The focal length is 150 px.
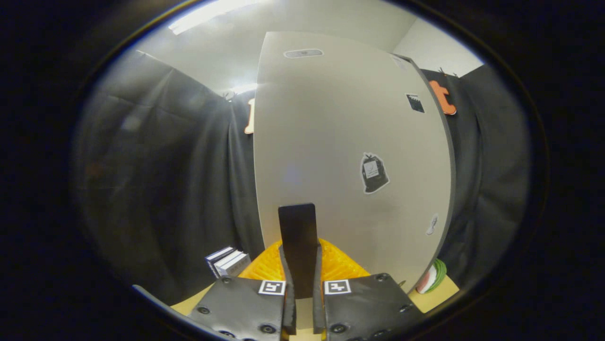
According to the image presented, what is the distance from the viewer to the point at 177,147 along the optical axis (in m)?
0.569

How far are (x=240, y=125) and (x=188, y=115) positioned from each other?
405mm

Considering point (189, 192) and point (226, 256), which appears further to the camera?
point (189, 192)

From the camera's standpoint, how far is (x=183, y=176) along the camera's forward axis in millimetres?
603

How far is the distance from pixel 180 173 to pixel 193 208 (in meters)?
0.219

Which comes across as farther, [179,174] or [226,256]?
[179,174]

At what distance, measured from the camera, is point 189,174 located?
643 mm

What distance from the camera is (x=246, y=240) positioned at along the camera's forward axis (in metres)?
0.865

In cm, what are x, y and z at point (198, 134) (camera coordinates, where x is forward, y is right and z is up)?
(71.4, -62.7, 28.0)

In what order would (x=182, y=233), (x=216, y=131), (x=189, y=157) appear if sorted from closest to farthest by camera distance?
(x=182, y=233), (x=189, y=157), (x=216, y=131)

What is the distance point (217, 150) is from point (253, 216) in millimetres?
517

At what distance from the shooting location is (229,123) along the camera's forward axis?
3.175 ft

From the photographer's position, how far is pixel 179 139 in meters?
0.579

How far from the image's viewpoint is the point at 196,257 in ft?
1.774

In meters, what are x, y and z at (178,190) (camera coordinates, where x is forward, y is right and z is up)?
(0.561, -0.622, -0.075)

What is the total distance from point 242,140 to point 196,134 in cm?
31.9

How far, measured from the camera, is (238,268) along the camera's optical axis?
0.441 meters
